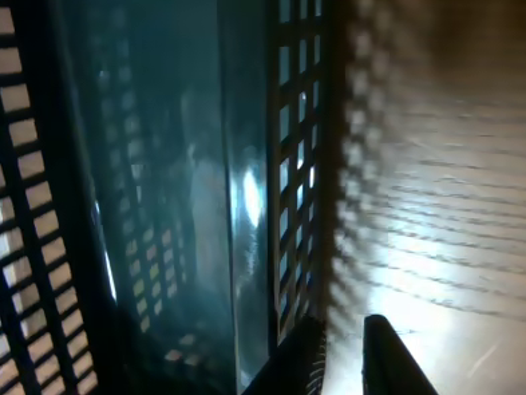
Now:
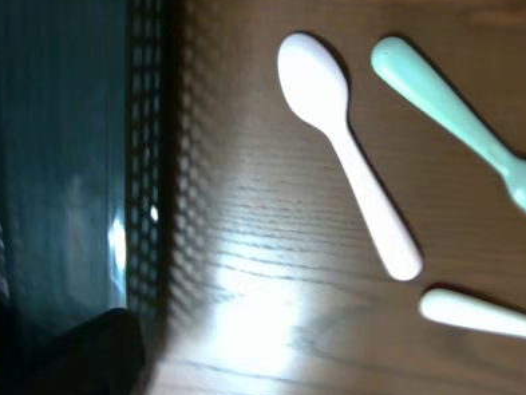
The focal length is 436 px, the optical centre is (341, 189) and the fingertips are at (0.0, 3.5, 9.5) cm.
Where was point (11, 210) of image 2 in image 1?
[111, 161]
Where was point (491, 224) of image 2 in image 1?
out of view
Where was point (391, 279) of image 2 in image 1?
out of view
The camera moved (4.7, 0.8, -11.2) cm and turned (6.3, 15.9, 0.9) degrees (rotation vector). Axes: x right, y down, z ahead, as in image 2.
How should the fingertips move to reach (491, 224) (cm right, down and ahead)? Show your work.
Match in image 1: out of view, so can't triangulate
Estimated depth: about 27.0 cm
Right of the camera = (x - centre x) * depth / focal length = (491 - 341) * 27.0 / 436 = 9.3 cm
Down from the camera = (y - centre y) * depth / focal length = (224 - 189) * 27.0 / 436 = 2.2 cm
From the fingertips = (right, down, depth) - fingertips = (9.3, 2.2, 27.0) - (0.0, 3.5, 9.5) = (9.3, -1.3, 17.5) cm
Between the fingers? no
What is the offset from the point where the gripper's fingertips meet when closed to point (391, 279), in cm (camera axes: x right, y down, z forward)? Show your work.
Match in image 1: out of view, so can't triangulate
Estimated depth: about 28.0 cm
Right of the camera = (x - centre x) * depth / focal length = (391 - 341) * 28.0 / 436 = 3.2 cm
Down from the camera = (y - centre y) * depth / focal length = (279 - 189) * 28.0 / 436 = 5.8 cm
From the fingertips = (right, down, depth) - fingertips = (3.2, 5.8, 28.0) - (0.0, 3.5, 9.5) = (3.2, 2.3, 18.5) cm
Between the fingers? no
